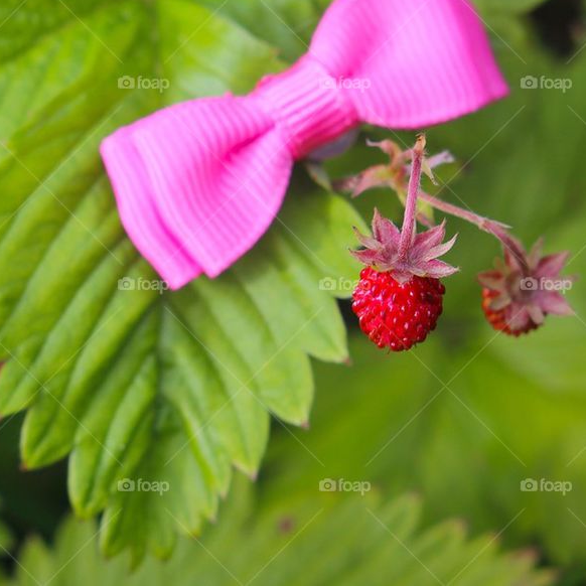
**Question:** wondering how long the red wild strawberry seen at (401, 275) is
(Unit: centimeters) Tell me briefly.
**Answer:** Around 2.1cm, longest side.

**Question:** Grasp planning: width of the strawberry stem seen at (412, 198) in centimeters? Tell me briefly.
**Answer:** About 0.1cm across.

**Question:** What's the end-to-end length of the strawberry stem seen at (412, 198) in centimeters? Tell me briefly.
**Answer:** It measures roughly 1.2cm.

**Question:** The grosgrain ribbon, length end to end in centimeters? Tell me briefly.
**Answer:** Best guess, 4.3cm.

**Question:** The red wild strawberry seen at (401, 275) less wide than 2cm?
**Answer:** yes

